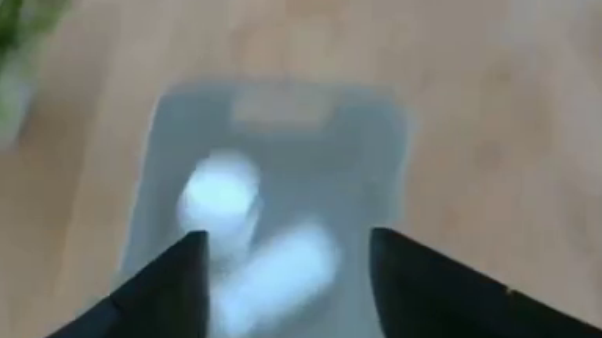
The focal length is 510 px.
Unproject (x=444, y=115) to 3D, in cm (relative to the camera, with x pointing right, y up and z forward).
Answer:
(10.0, 3.9, 37.5)

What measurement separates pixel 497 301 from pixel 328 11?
0.368 m

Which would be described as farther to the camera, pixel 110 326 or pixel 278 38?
pixel 278 38

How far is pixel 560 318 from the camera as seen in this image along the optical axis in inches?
2.78

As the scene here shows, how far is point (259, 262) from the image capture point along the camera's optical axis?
305 mm

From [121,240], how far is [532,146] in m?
0.283

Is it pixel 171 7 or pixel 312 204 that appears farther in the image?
pixel 171 7

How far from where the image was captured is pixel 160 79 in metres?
0.362

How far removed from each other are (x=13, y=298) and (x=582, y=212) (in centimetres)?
35.6

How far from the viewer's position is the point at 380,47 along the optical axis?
40.0 centimetres

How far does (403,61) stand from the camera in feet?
1.297

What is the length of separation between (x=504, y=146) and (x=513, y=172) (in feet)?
0.067

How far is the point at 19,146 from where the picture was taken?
0.323 m

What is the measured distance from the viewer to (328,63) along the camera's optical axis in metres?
0.387

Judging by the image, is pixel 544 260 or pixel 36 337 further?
pixel 544 260

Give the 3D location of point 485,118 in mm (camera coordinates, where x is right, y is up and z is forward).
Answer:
(129, 36, 378)

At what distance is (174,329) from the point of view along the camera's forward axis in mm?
72

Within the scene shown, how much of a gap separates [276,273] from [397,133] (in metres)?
0.132

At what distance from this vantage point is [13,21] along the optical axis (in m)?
0.240

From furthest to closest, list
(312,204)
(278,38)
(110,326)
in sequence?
(278,38), (312,204), (110,326)

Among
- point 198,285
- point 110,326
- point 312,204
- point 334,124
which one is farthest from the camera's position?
point 334,124

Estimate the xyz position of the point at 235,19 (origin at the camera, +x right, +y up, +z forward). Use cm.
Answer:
(-5.3, 11.9, 39.9)

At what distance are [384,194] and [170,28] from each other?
0.207 metres
